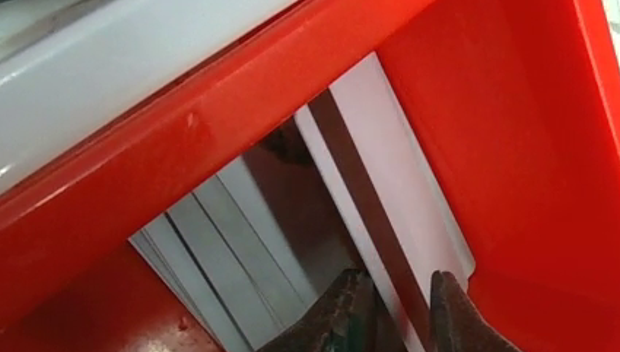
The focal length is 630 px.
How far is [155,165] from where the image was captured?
0.251 feet

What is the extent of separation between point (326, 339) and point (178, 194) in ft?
0.116

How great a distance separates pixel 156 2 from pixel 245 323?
10.1cm

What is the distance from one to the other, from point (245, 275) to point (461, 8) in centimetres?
8.1

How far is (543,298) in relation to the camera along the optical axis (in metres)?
0.171

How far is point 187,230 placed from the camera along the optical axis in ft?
0.500

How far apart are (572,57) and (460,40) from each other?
29mm

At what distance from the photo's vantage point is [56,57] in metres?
0.072

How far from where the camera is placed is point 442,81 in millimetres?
155

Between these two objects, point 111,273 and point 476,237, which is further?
point 476,237

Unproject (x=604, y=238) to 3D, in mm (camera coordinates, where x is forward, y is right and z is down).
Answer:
(144, 71, 15)

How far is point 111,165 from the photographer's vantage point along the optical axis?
74 mm

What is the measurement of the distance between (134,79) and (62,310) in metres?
0.087

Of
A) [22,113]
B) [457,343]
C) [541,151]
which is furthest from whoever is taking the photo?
[541,151]

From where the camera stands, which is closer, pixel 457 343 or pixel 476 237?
pixel 457 343

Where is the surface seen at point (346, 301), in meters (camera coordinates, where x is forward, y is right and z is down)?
(0.117, 0.007, 0.023)

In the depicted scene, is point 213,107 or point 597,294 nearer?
point 213,107

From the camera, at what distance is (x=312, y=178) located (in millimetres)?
165

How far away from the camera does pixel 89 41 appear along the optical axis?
0.242 ft

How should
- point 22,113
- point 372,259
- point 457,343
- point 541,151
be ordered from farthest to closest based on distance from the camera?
point 372,259
point 541,151
point 457,343
point 22,113

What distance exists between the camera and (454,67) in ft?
0.490

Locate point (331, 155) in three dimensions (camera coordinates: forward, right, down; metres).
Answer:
(0.159, 0.006, -0.005)
